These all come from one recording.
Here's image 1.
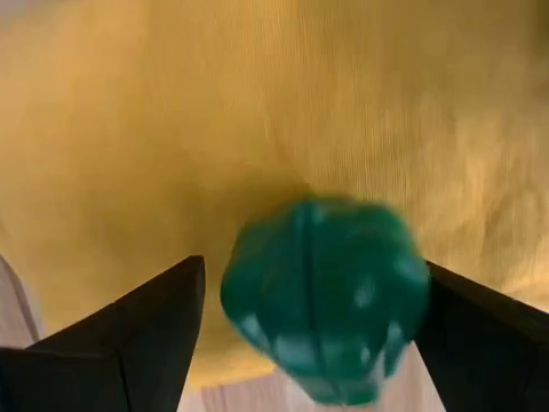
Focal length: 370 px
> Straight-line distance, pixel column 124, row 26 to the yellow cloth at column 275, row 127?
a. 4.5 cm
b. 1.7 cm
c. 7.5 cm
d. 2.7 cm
a
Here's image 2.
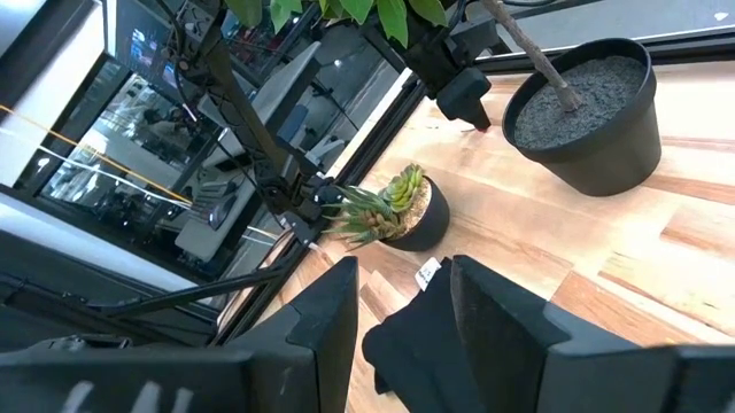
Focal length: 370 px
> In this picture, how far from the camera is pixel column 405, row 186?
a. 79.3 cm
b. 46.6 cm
b
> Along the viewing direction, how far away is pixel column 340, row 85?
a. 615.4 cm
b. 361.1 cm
b
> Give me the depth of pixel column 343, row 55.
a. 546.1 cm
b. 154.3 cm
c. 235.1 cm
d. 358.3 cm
d
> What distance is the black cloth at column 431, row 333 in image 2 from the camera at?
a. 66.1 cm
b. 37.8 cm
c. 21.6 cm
b
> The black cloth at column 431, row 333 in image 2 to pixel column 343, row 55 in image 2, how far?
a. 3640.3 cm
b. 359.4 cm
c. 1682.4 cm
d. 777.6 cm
b
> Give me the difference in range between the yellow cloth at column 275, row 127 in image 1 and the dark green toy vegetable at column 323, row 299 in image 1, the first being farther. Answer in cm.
2.1 cm
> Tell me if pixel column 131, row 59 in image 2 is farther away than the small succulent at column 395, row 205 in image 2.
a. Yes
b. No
a
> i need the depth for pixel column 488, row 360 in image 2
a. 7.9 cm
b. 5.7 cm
a
